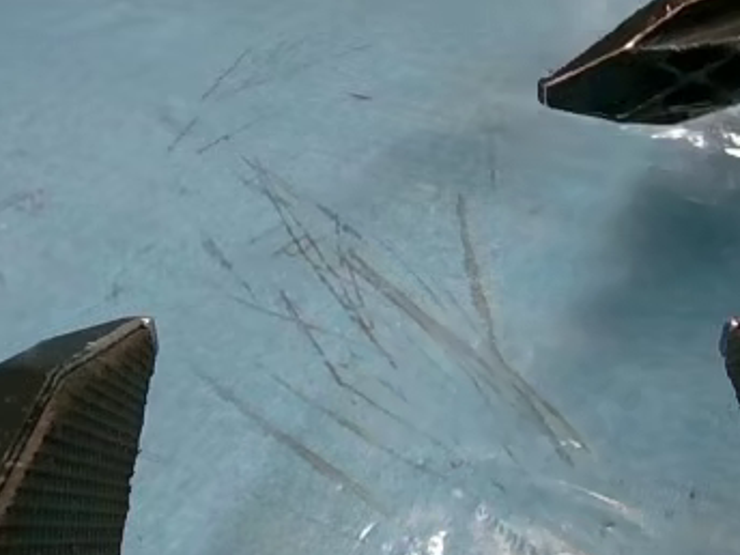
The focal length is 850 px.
**Distance of the spot at pixel column 259, row 467 from the lens?**
0.155 m

**Is distance camera to the spot at pixel column 392, row 138 smaller than 0.1 m?**
no

**Camera-to-spot at pixel column 267, row 291 range?**
0.195 m

**The spot at pixel column 663, row 409 is how far from the spot at pixel column 267, row 291?**
0.090 m

**Estimate how far from the lens the spot at pixel column 650, row 328 is.**
0.185 m

